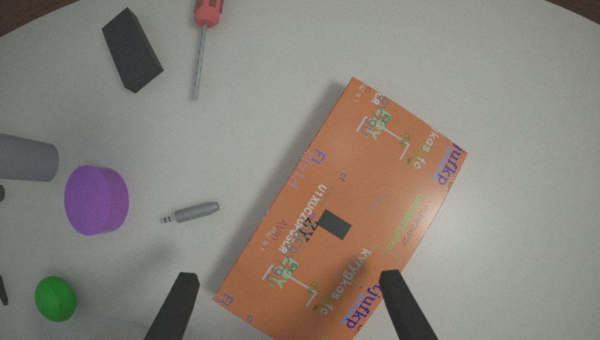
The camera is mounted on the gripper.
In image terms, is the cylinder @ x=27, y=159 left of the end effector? yep
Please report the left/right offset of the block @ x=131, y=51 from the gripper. left by 11.7cm
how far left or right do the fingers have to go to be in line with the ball left by 18.4cm
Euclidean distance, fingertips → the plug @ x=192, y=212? ~8.1cm
